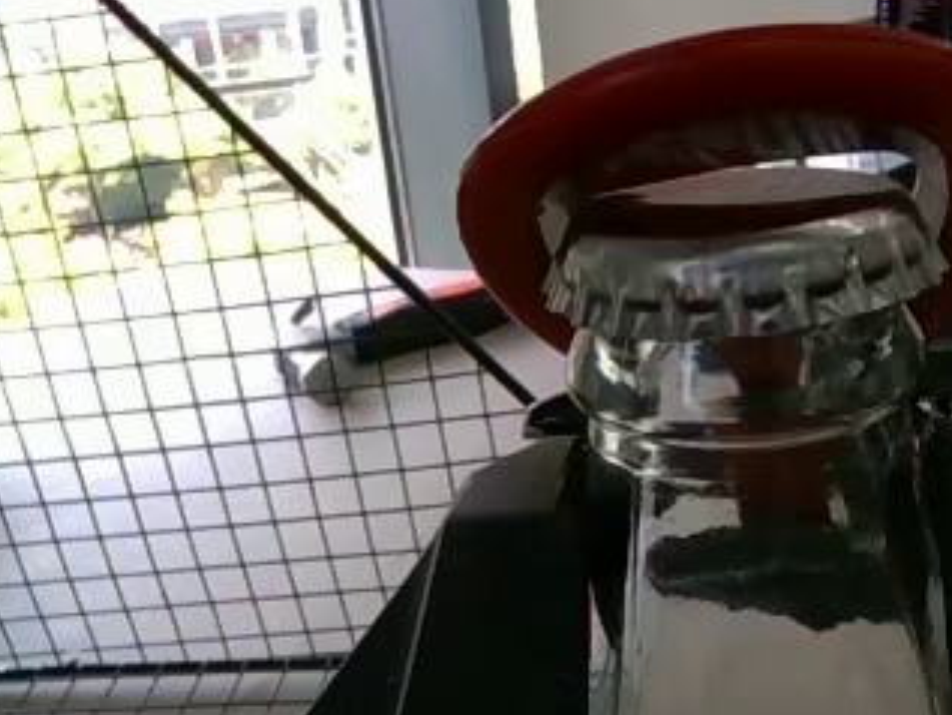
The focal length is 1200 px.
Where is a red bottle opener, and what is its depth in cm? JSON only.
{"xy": [788, 91], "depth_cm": 7.8}
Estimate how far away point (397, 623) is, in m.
0.076
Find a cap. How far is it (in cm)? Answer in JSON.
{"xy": [734, 250], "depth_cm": 8.0}
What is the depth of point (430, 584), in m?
0.079
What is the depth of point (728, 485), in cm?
8.7
